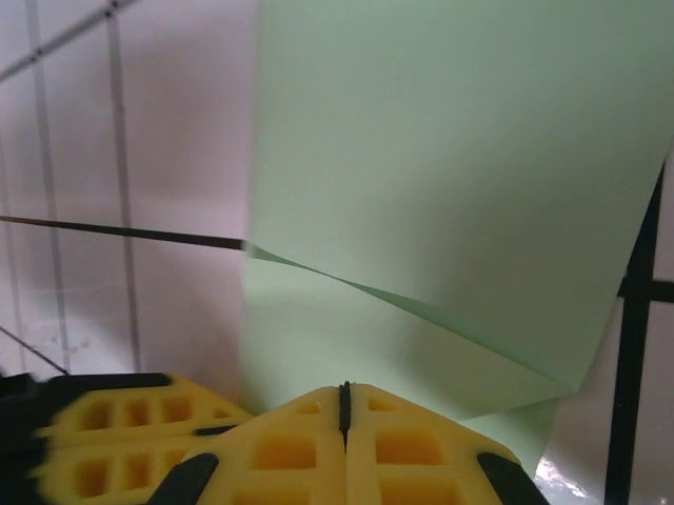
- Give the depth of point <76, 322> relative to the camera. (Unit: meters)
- ~0.255 m
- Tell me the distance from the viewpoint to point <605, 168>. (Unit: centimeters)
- ~7.7 cm
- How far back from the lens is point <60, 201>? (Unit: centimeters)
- ~24.9 cm
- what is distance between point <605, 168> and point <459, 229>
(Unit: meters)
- ~0.031 m
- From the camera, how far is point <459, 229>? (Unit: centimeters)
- ~9.6 cm
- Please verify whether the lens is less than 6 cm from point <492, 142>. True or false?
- False
